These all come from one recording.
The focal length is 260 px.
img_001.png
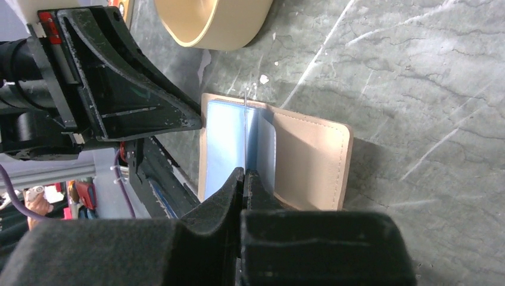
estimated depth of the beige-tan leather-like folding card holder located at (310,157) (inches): 5.3
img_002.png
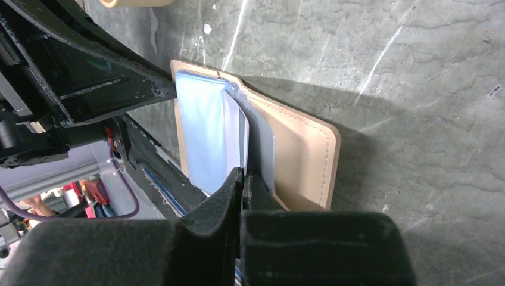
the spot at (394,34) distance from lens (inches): 3.4
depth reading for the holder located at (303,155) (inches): 5.0
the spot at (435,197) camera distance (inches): 3.6
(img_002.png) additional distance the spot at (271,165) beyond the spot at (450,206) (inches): 2.2
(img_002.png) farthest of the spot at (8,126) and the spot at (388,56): spot at (8,126)
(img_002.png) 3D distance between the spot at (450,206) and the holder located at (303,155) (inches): 2.4
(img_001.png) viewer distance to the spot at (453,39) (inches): 3.9
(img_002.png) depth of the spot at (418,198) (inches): 3.8
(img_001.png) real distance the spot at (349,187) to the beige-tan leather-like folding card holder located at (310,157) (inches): 1.1
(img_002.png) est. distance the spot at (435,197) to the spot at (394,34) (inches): 2.3
